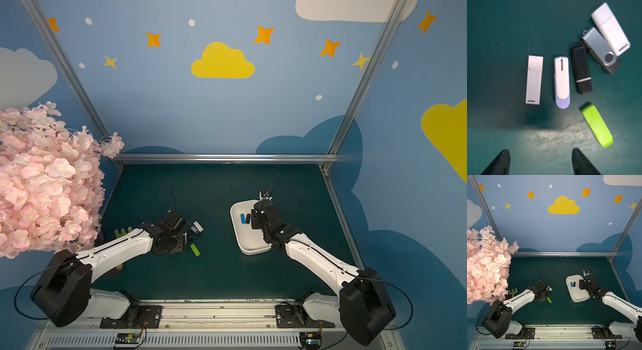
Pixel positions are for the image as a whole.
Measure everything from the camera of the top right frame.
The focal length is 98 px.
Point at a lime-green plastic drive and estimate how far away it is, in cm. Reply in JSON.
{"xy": [597, 125], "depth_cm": 13.1}
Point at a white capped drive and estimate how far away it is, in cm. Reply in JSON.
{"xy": [610, 28], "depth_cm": 11.6}
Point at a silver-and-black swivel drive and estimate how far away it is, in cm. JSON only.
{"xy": [600, 49], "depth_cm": 11.7}
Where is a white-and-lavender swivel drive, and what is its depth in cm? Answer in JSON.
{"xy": [562, 82], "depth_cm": 12.4}
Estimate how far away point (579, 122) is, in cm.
13.6
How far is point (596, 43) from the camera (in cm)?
11.6
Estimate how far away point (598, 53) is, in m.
0.12
